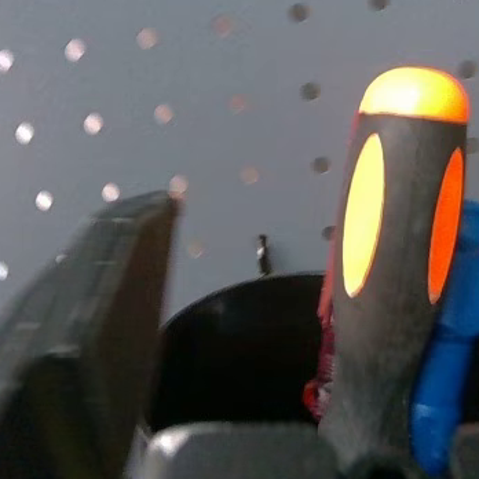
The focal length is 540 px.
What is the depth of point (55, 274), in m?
0.072
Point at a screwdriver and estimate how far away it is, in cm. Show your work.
Location: (395, 241)
Opposite edges: (330, 259), (444, 278)
Span in pixels = √((444 - 330)² + (278 - 259)²) = 116 px
Real span ≈ 2.5 cm
Depth = focal length · real span / span in pixels = 540 · 2.5 / 116 = 11.6 cm
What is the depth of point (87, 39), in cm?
19.5
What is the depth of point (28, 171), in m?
0.210
